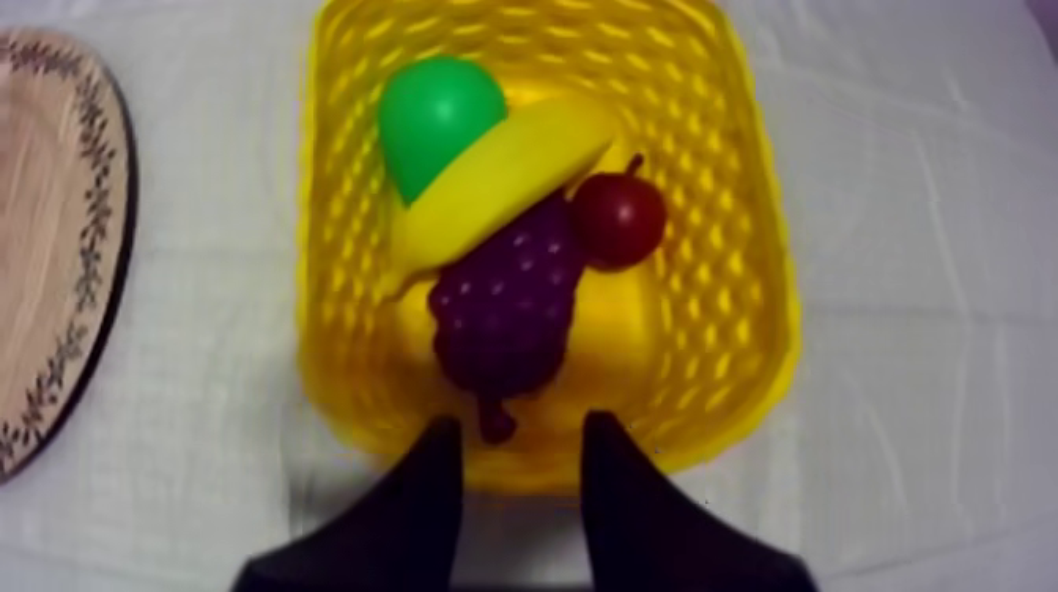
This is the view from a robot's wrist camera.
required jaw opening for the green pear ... 5.7 centimetres
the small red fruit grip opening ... 4.3 centimetres
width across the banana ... 3.5 centimetres
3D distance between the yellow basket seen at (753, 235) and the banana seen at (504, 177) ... 10.5 centimetres
